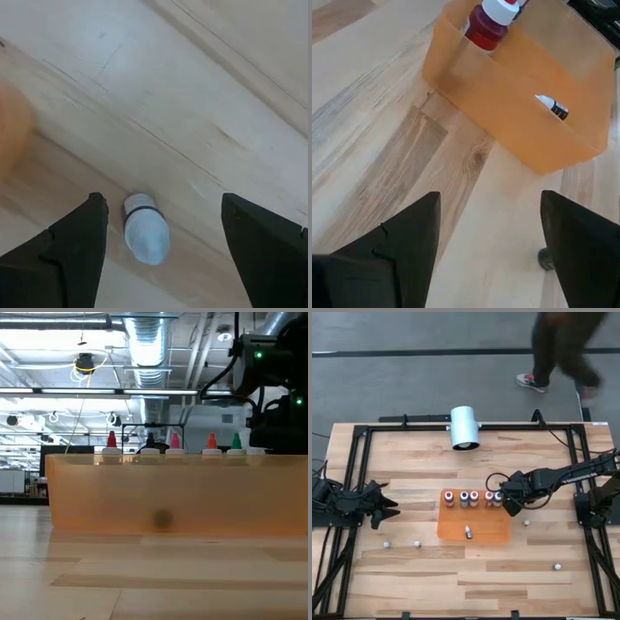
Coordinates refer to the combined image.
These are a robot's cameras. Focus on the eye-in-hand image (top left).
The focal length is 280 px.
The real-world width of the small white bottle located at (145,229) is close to 0.02 meters.
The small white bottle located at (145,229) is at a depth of 0.11 meters.
